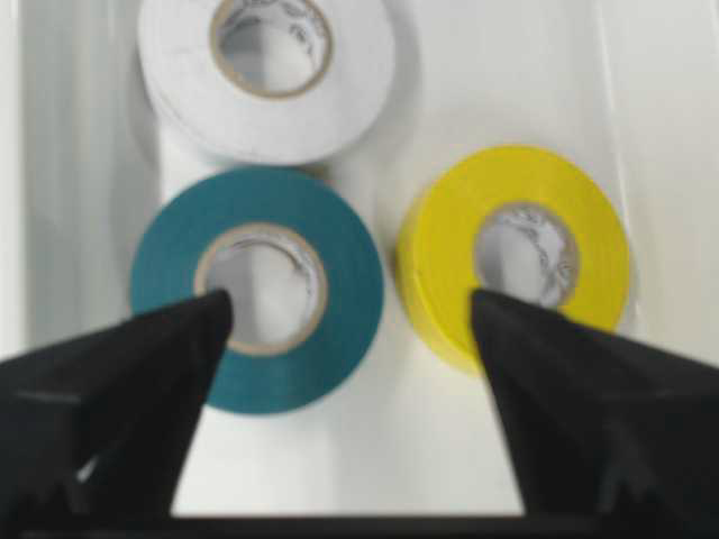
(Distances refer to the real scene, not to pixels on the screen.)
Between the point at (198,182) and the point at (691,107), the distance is 6.2 in.
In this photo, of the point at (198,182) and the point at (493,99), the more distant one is the point at (493,99).
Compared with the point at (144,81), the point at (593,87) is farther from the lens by 1.5 in.
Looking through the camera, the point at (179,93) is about 8.0 in away.
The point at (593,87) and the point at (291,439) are 6.3 in apart.
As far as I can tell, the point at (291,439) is 8.5 in from the camera.
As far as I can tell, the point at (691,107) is 9.3 in from the camera.
